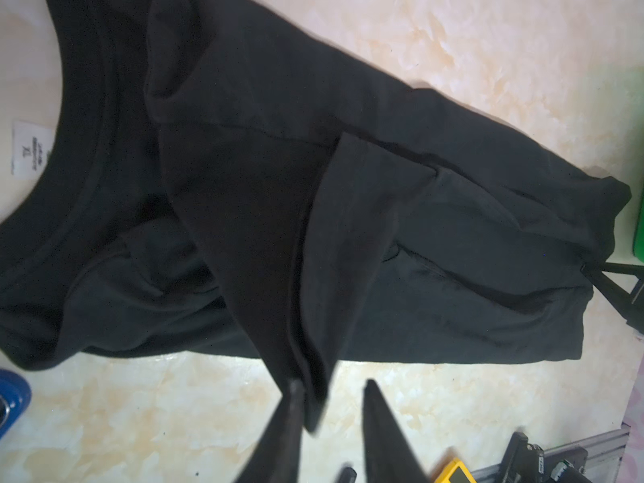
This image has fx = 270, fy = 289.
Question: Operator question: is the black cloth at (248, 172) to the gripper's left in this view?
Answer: yes

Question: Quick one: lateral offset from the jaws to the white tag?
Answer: left by 17.1 cm

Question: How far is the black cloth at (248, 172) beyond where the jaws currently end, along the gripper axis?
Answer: 12.4 cm

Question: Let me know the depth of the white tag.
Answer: 15.7 cm

